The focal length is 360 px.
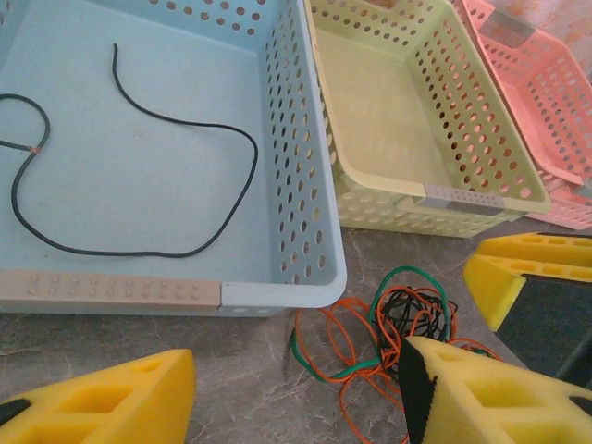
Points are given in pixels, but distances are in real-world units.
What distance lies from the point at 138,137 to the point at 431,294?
27.0 centimetres

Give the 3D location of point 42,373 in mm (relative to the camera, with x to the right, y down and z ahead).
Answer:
(-128, 77, 185)

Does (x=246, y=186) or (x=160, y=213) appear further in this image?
(x=246, y=186)

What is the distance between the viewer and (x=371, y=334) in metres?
0.272

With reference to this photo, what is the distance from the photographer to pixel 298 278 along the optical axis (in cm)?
22.2

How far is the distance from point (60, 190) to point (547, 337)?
276 mm

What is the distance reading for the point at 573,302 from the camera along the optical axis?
15.0 centimetres

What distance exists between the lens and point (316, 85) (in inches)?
9.79

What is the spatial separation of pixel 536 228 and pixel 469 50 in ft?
0.726

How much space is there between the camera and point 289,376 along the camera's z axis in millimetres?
235

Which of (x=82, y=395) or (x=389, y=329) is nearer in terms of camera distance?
(x=82, y=395)

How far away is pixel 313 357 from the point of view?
247mm

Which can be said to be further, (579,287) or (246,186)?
(246,186)

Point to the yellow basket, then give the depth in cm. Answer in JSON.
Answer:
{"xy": [462, 199], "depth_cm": 25.6}

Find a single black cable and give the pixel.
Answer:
[165, 253]

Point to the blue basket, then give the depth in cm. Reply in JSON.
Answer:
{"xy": [314, 185], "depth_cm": 22.1}

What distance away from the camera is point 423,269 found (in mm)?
325

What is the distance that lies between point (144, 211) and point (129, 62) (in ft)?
0.456

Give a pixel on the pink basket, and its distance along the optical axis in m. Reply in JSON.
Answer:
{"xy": [536, 55], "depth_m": 0.543}

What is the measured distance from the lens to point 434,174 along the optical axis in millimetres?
391

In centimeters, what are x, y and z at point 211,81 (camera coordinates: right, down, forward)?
(-7.1, -12.5, 32.2)
